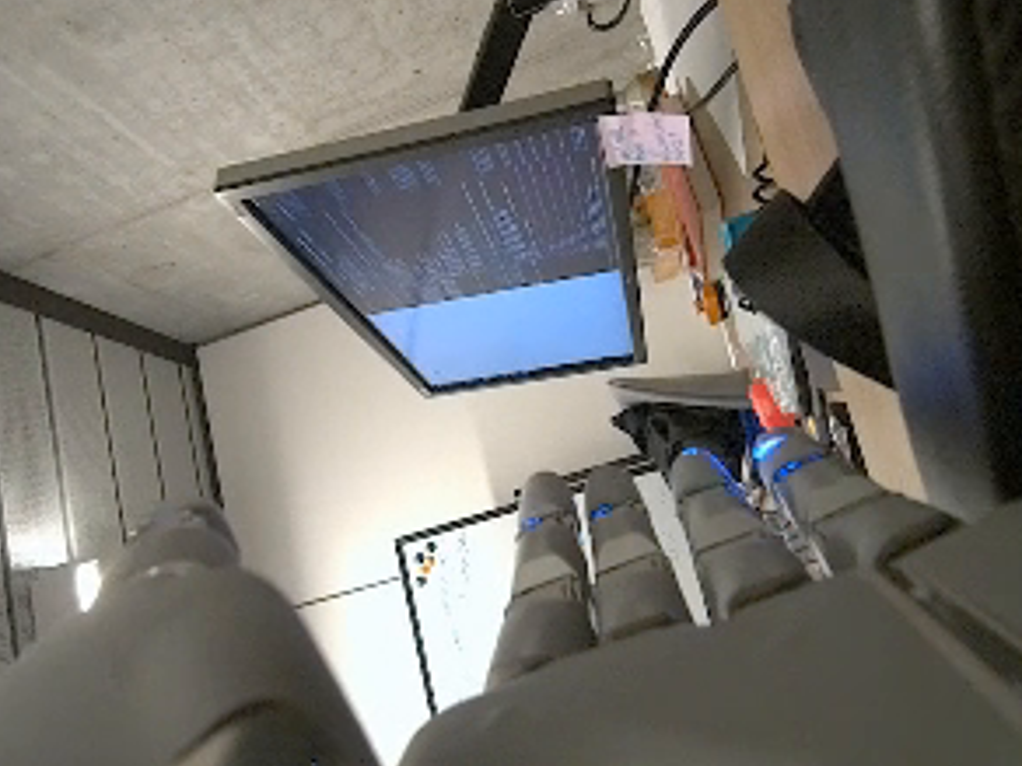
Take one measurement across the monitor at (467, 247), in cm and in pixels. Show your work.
Actual span: about 35.2 cm
Edge pixels: (303, 275), (627, 221)
Span in the image = sqrt((627 - 303)^2 + (275 - 221)^2) = 328 px
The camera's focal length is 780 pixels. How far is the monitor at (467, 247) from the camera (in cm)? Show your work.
Depth = focal length * actual span / span in the image = 780 * 35.2 / 328 = 83.7 cm
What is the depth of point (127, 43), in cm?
133.1
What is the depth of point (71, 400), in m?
2.018
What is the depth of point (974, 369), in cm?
11.3
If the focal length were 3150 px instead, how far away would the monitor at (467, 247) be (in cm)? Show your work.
Depth = focal length * actual span / span in the image = 3150 * 35.2 / 328 = 338.0 cm
